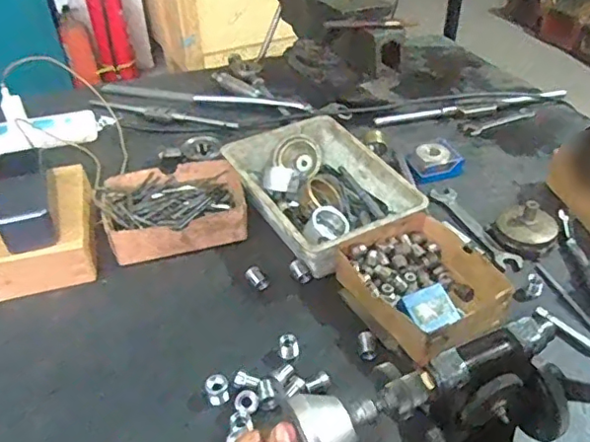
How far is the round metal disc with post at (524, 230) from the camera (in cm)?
71.1
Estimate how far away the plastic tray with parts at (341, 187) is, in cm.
73.0
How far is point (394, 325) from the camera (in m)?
0.605
